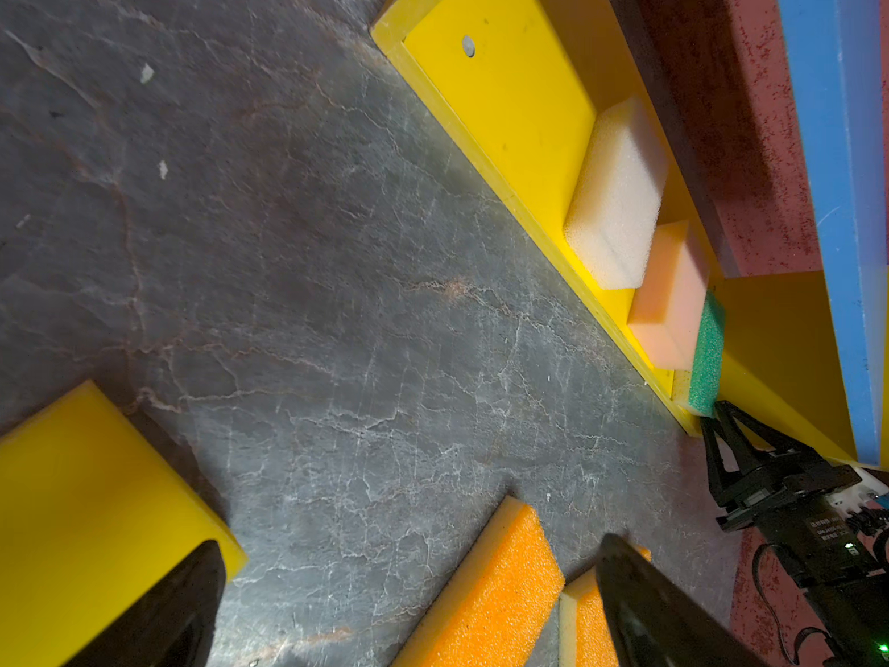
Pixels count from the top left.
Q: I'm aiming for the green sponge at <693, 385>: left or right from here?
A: Looks like right.
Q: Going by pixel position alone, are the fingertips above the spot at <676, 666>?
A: Yes.
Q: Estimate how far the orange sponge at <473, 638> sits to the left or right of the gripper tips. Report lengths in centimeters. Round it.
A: Should be 3 centimeters to the right.
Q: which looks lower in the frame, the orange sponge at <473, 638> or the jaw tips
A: The orange sponge at <473, 638> is lower in the frame.
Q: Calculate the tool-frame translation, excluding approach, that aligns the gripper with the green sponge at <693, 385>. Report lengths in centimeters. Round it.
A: Move the gripper 28 centimeters to the right and 12 centimeters down.
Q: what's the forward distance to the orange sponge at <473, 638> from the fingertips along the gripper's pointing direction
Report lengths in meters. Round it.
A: The orange sponge at <473, 638> is 0.05 meters ahead.
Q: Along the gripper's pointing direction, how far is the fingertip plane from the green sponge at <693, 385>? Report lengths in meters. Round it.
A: 0.25 meters.
